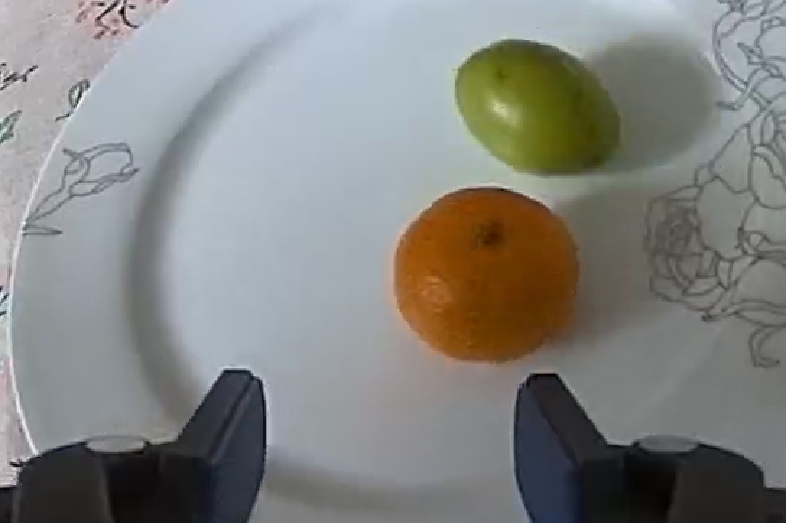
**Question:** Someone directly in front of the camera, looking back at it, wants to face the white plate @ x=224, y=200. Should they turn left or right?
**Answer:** right

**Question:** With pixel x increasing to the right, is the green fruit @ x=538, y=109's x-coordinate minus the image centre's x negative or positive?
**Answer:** positive

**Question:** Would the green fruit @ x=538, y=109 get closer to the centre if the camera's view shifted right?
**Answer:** yes

